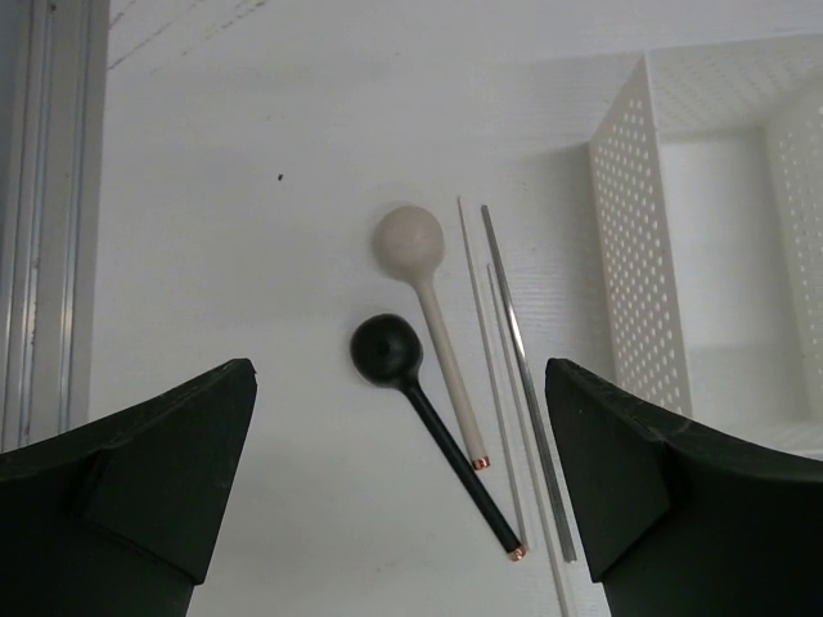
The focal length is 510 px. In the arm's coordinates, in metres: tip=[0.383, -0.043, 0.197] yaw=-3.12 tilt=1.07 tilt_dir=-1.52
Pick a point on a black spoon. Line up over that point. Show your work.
Black spoon: pixel (387, 350)
Going straight down, the gripper lands at: (423, 390)
Offset right in the picture: about -0.020 m
Offset up in the picture: about 0.024 m
Picture right, in the arm's axes = (cos(yaw), sin(yaw)) = (cos(-3.12), sin(-3.12)) = (-1.000, -0.022)
Picture up, in the arm's axes = (-sin(yaw), cos(yaw)) = (0.022, -1.000)
Move = offset right * picture right + offset up * picture up = -0.020 * (-1.000, -0.022) + 0.024 * (0.022, -1.000) = (0.021, -0.024) m
Target = tip + move = (0.383, -0.043) + (0.021, -0.024) = (0.404, -0.067) m
Length of the move = sqrt(0.021^2 + (-0.024)^2) = 0.032 m
Lined up before moving (within 0.02 m)? 0.032 >= 0.02, so no
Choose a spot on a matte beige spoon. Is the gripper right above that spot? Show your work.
Matte beige spoon: pixel (409, 244)
Going straight down, the gripper lands at: (423, 390)
Offset right in the picture: about -0.007 m
Offset up in the picture: about 0.090 m
Picture right, in the arm's axes = (cos(yaw), sin(yaw)) = (cos(-3.12), sin(-3.12)) = (-1.000, -0.022)
Picture up, in the arm's axes = (-sin(yaw), cos(yaw)) = (0.022, -1.000)
Move = offset right * picture right + offset up * picture up = -0.007 * (-1.000, -0.022) + 0.090 * (0.022, -1.000) = (0.009, -0.090) m
Target = tip + move = (0.383, -0.043) + (0.009, -0.090) = (0.392, -0.133) m
Length of the move = sqrt(0.009^2 + (-0.090)^2) = 0.090 m
Lined up (within 0.02 m)? 0.090 >= 0.02, so no
